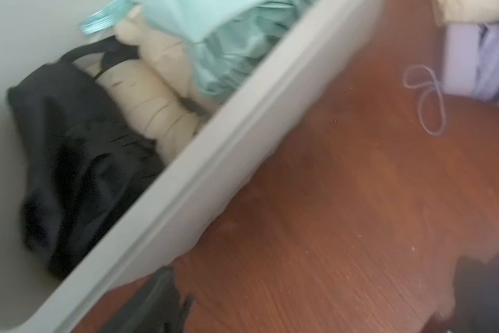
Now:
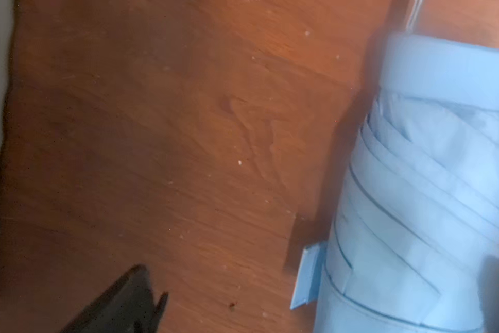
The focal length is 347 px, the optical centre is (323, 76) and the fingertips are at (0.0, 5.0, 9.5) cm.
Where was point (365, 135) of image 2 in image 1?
out of view
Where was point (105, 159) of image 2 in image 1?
[324, 196]
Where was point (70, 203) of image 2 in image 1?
[284, 211]
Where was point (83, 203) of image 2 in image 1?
[293, 216]
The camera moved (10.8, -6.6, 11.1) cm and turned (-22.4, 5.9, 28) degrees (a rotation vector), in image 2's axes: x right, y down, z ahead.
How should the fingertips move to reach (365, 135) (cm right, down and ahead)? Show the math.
In image 1: out of view, so can't triangulate
Depth by eye ~ 14.7 cm
Right of the camera ~ 1.8 cm
Down from the camera ~ 2.3 cm
Offset = (right, down, depth) - fingertips = (1.8, 2.3, 14.7) - (0.0, 5.0, 9.5) = (1.8, -2.7, 5.2) cm
Would the fingertips close on that exact spot? no
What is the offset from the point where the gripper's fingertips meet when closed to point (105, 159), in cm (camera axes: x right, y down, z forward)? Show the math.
In image 1: (324, 196)
Lens distortion: small
With the camera's turn undone = (324, 196) rotated by (22.4, -5.9, -28) degrees = (312, 56)
Parallax in x = 312 - 105 = 207 px
Pixels from centre = 312 - 323 = -11 px
Depth = (focal length * move right - pixels from centre * move ahead) / parallax = (347 * 10.8 - (-11) * 11.1) / 207 = (3747.6 - (-122.1)) / 207 = 3869.7 / 207 = 18.7 cm
Right of the camera ~ -11.8 cm
Down from the camera ~ 4.2 cm
Offset = (right, down, depth) - fingertips = (-11.8, 4.2, 18.7) - (0.0, 5.0, 9.5) = (-11.8, -0.8, 9.2) cm
Would the fingertips close on that exact spot? no
